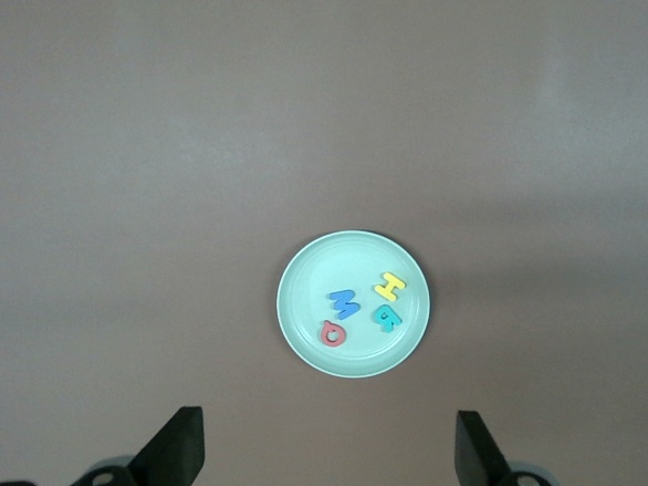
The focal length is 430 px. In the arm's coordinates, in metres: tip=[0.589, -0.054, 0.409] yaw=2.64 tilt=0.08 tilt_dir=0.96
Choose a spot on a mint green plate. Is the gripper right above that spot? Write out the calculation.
Mint green plate: pixel (343, 260)
Spot straight below the gripper: (352, 265)
Offset right in the picture ≈ -0.011 m
Offset up in the picture ≈ 0.006 m
Picture right, in the arm's axes = (cos(yaw), sin(yaw)) = (cos(2.64), sin(2.64)) = (-0.877, 0.481)
Picture up, in the arm's axes = (-sin(yaw), cos(yaw)) = (-0.481, -0.877)
Move = offset right · picture right + offset up · picture up = -0.011 · (-0.877, 0.481) + 0.006 · (-0.481, -0.877) = (0.007, -0.011) m
Goal = tip + move = (0.589, -0.054) + (0.007, -0.011) = (0.596, -0.065) m
Length of the move = √(0.007² + (-0.011)²) = 0.013 m
Lined up (within 0.02 m)? 0.013 < 0.02, so yes
